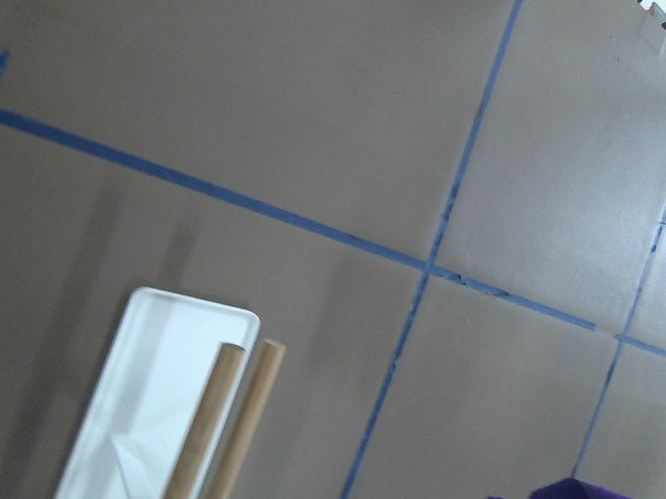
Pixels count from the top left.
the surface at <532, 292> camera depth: 63.3 centimeters
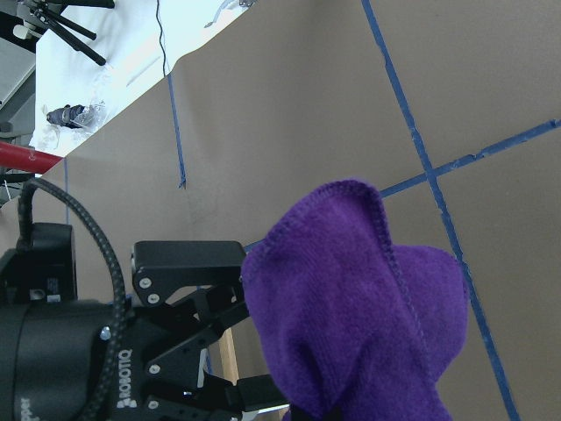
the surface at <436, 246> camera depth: 45.9 centimeters
